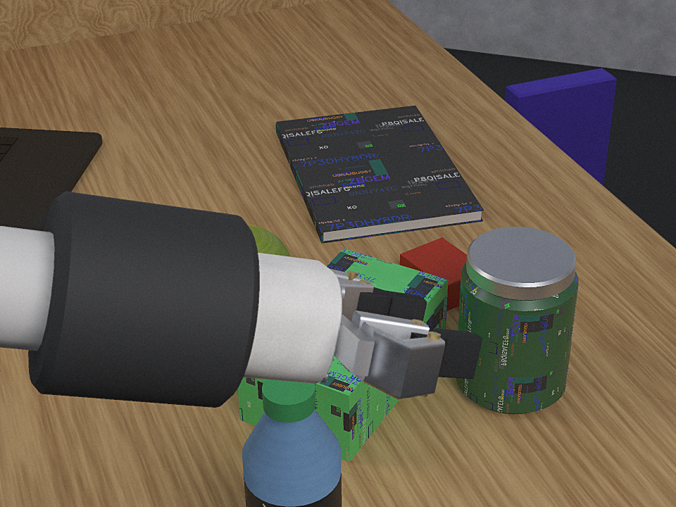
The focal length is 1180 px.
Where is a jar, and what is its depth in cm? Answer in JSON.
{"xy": [518, 317], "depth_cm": 82.8}
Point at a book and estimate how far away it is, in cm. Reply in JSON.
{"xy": [374, 174], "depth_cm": 116.6}
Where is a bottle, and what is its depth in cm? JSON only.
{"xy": [291, 452], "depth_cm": 66.7}
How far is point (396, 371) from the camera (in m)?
0.397
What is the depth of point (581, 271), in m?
1.042
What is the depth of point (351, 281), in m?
0.473
